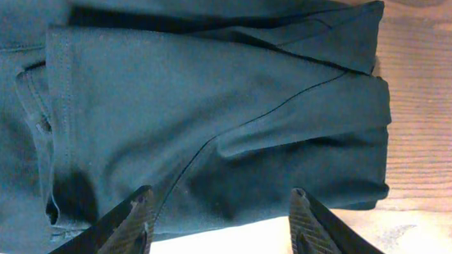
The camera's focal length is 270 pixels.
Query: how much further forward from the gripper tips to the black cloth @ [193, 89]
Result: 82 millimeters.
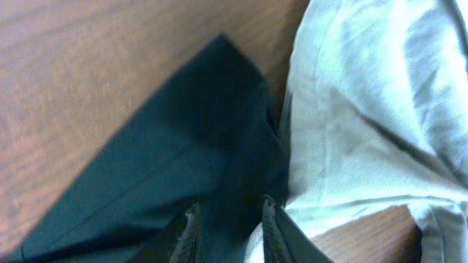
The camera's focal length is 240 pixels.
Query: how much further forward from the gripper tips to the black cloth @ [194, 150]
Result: 65 millimeters.
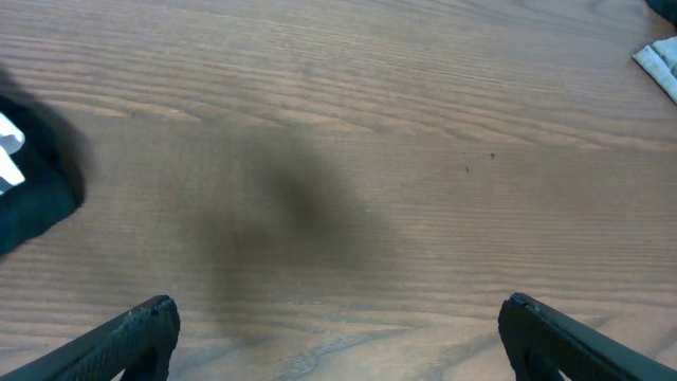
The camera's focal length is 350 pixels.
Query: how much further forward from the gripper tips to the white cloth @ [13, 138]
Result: 118 millimeters.
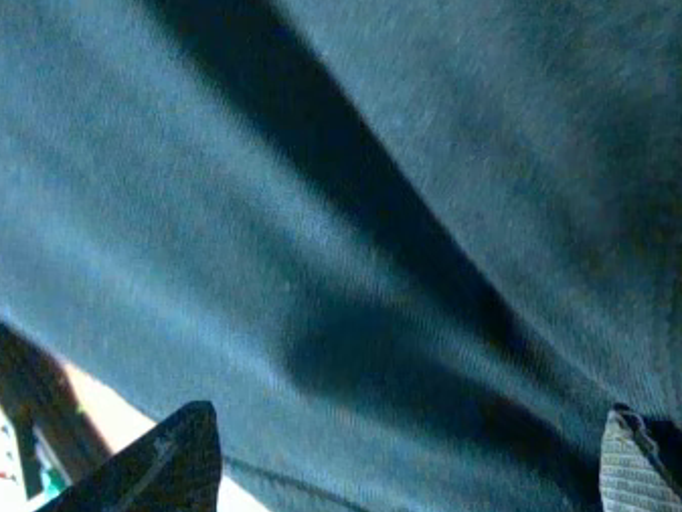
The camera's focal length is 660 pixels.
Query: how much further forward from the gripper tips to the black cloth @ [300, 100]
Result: 47 millimeters.
